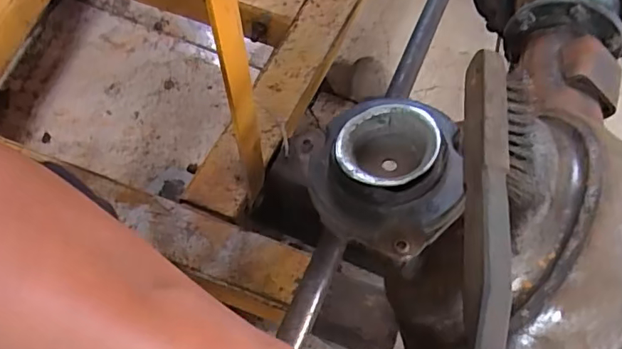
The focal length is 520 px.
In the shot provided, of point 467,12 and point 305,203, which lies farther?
point 467,12

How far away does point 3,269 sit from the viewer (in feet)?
0.666

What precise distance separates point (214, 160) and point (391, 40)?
1.587ft

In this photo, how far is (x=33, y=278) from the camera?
206 mm

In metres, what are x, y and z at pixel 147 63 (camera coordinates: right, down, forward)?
(-0.277, -0.188, 0.851)

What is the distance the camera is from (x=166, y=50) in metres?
0.860

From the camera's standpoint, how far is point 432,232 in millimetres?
385

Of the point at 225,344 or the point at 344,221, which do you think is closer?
the point at 225,344

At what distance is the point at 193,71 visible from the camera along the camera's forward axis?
867 mm

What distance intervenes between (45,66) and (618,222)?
80.3 centimetres

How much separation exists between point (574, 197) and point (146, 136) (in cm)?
61.8

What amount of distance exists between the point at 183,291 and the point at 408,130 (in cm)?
25.2

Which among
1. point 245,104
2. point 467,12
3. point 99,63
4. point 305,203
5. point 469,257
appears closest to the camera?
point 469,257

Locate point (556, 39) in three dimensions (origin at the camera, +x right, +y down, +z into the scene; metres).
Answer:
(0.259, -0.145, 0.562)

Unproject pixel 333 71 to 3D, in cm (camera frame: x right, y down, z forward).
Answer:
(3.7, -18.3, 91.0)

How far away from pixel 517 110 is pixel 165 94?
58.9cm

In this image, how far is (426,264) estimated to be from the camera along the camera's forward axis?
44.6 centimetres

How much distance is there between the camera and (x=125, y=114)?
0.806 meters

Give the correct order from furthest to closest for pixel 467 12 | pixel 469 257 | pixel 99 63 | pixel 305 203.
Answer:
pixel 467 12 > pixel 99 63 > pixel 305 203 > pixel 469 257

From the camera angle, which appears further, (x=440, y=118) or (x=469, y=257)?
(x=440, y=118)

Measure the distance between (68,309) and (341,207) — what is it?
23.0cm

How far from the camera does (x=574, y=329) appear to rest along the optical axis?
37.1 centimetres

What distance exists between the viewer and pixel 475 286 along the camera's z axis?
0.322m
